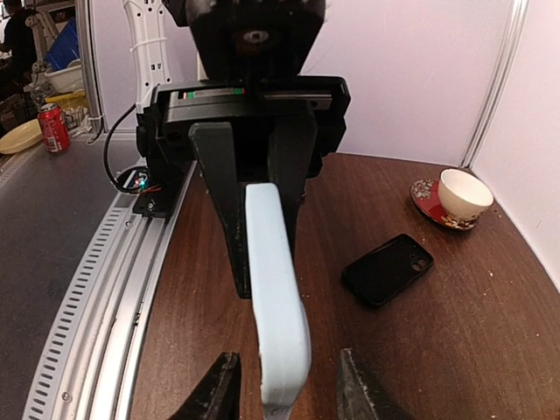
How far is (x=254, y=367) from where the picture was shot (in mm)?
288

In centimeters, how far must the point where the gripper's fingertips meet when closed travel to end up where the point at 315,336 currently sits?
25.4

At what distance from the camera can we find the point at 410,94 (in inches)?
25.06

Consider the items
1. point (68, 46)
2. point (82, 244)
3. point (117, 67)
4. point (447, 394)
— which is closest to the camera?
point (447, 394)

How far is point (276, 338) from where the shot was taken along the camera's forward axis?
6.5 cm

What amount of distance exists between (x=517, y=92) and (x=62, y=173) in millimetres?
1078

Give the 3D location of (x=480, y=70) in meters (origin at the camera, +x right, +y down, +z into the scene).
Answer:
(0.506, -0.354, 0.592)

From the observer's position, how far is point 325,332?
0.329m

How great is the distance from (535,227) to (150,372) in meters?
0.755

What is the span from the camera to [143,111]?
39.5cm

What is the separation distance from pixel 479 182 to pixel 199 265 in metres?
0.534

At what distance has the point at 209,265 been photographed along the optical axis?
388mm

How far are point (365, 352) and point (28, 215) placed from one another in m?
0.592

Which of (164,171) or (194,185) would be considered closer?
(164,171)

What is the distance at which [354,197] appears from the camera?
54.4 centimetres

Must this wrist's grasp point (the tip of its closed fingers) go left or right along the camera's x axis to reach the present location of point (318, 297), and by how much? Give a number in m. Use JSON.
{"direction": "right", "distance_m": 0.042}

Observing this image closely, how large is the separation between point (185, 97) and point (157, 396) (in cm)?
28.4

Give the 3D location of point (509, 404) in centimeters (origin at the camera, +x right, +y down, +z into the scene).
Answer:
(28.7, 25.1, 24.3)

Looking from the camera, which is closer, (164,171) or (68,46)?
(164,171)

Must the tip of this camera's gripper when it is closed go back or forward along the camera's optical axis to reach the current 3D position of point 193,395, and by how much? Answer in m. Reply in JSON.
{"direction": "back", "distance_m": 0.028}

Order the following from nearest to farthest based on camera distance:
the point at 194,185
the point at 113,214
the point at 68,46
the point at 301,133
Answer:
the point at 301,133 → the point at 113,214 → the point at 194,185 → the point at 68,46

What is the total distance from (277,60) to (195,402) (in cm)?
10.2

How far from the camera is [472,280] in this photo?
405 millimetres

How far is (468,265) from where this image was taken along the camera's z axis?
0.430m

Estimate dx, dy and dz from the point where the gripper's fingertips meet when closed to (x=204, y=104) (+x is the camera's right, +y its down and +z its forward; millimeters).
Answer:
(-38, -102, 36)

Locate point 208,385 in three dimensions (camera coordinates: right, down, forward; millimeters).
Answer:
(-21, 48, 69)

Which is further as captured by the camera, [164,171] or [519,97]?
[519,97]
